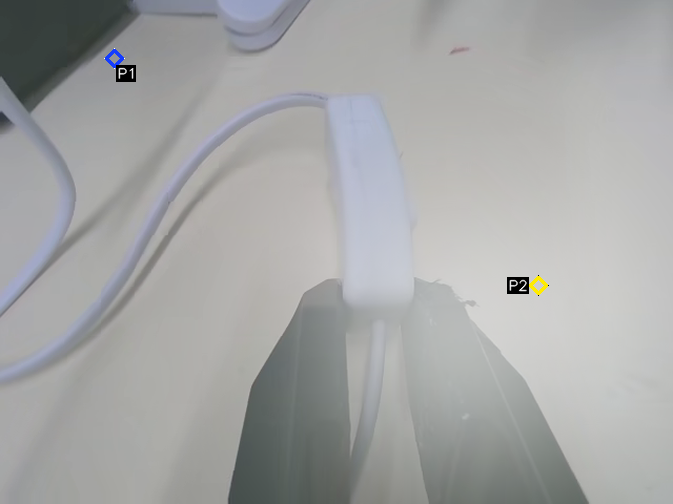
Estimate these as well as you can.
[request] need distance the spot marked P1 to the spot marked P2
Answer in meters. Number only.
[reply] 0.216
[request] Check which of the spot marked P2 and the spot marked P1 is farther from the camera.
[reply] spot marked P1
